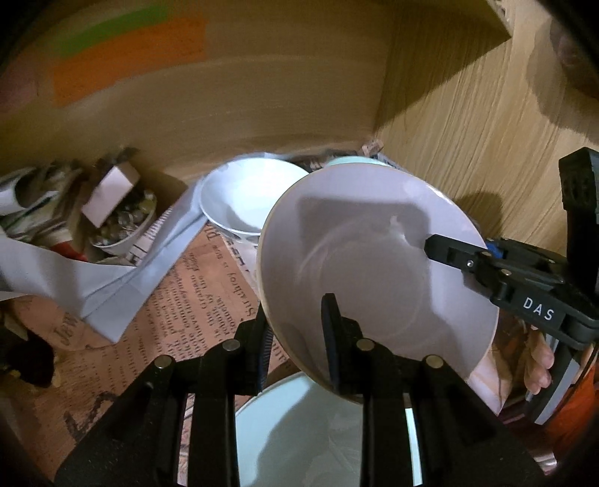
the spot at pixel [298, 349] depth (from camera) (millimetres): 102
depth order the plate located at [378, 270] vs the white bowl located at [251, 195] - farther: white bowl
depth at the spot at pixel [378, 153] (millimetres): 421
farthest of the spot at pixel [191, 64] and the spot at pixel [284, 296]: spot at pixel [191, 64]
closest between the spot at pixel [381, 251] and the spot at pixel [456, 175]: spot at pixel [381, 251]
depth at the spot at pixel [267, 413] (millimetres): 126
